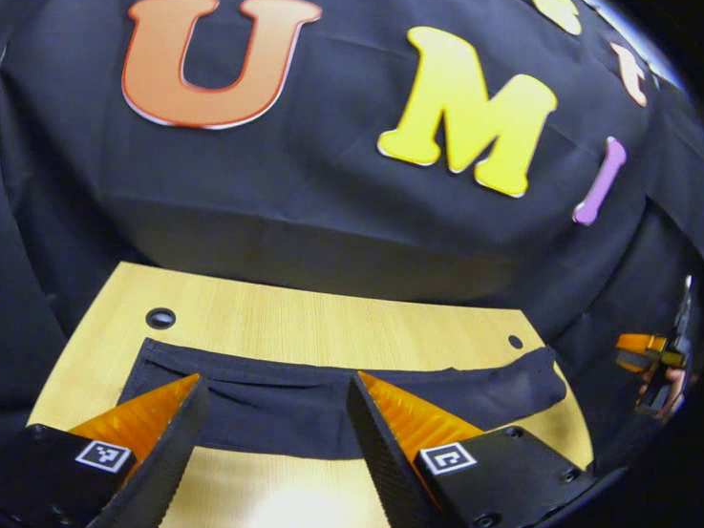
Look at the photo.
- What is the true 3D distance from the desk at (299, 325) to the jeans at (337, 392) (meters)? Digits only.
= 0.17
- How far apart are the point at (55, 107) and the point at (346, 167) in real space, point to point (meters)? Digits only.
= 0.54
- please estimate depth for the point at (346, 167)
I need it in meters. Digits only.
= 0.47
